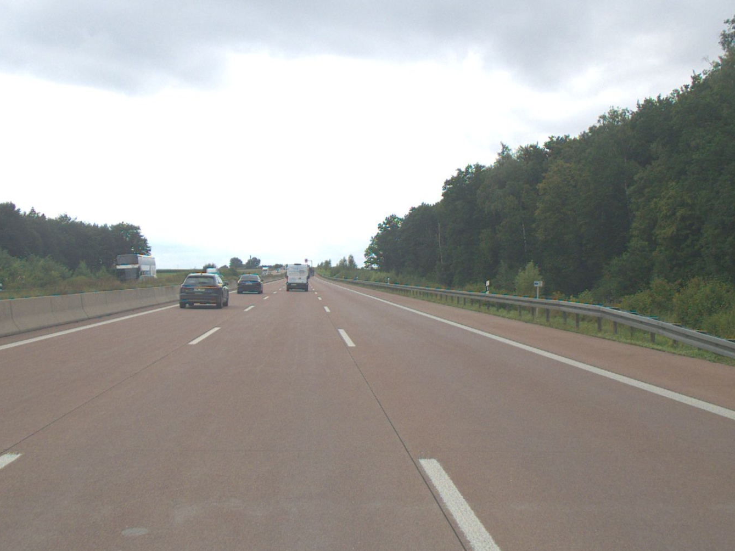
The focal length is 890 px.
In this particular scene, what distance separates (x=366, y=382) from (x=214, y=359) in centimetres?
422

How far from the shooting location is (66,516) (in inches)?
221

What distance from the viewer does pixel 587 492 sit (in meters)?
6.43

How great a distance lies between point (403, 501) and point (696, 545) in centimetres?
189

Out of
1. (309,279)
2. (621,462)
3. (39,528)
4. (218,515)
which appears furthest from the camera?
(309,279)

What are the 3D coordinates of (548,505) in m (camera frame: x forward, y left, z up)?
(6.10, -1.24, -1.50)

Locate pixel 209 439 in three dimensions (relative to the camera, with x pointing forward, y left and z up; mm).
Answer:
(8287, 1482, -1464)

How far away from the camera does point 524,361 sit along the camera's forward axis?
16.3m

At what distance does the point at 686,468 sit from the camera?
7307 mm

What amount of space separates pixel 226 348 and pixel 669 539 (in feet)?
45.2

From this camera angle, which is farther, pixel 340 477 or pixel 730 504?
pixel 340 477

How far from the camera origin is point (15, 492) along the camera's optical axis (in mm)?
6158

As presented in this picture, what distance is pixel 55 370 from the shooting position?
547 inches

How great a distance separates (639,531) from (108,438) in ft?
16.3

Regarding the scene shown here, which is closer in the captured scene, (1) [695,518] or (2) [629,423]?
(1) [695,518]

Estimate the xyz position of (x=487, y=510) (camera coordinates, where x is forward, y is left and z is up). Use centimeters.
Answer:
(586, -79, -147)

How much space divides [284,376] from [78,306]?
54.9 ft

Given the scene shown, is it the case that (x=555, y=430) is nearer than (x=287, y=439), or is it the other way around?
(x=287, y=439)

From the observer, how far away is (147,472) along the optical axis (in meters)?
6.84

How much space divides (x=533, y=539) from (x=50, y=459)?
4141 millimetres

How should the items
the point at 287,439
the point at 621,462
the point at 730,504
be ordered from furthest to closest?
the point at 287,439
the point at 621,462
the point at 730,504

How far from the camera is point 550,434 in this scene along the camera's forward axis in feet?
28.8

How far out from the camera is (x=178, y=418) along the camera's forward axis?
9417mm
